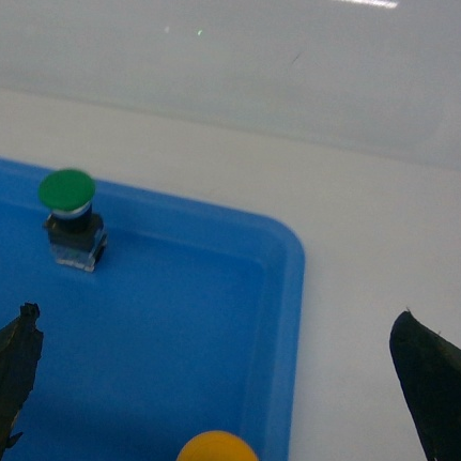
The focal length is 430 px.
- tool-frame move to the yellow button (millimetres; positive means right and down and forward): [8, 102, 34]
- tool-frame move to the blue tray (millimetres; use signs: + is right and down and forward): [-14, 140, 140]
